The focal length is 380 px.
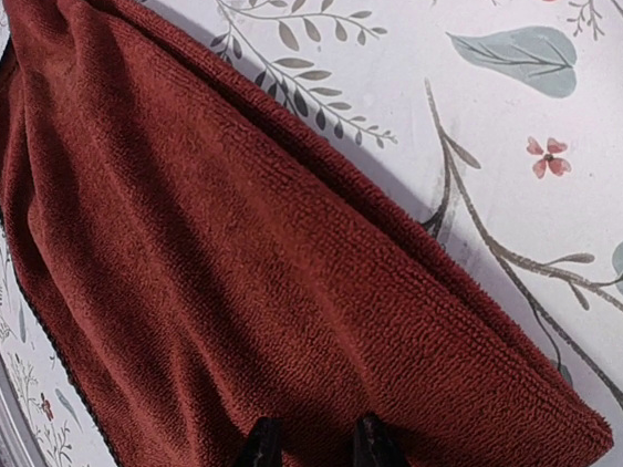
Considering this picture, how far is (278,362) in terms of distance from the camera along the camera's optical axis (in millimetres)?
96

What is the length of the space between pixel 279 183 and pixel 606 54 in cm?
9.1

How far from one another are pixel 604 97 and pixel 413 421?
92 millimetres

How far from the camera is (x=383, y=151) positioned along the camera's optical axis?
0.307 feet

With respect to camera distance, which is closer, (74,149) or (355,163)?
(355,163)

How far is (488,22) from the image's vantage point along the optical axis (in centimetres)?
8.0

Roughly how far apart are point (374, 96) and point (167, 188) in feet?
0.222

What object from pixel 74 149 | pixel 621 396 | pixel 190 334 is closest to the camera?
pixel 621 396

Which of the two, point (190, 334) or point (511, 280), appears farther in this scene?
point (190, 334)

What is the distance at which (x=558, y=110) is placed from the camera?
7.4 centimetres

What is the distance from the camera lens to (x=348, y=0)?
97mm

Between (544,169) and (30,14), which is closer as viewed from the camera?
(544,169)

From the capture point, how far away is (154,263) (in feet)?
0.370

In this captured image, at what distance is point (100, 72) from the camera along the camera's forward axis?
119mm

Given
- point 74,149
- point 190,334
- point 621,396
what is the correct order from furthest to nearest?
point 74,149 → point 190,334 → point 621,396

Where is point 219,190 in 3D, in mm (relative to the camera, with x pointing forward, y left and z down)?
(104, 26, -12)

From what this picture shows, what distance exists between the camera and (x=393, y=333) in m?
0.082

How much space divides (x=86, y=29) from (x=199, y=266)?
0.118m

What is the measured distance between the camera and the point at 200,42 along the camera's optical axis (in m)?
0.121

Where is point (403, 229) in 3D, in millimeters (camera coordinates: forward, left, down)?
(86, -21, -1)

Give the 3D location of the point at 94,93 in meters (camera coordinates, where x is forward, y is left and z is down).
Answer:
(0.118, 0.081, -0.052)

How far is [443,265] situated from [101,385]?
133 mm

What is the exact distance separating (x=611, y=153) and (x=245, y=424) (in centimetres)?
11.9
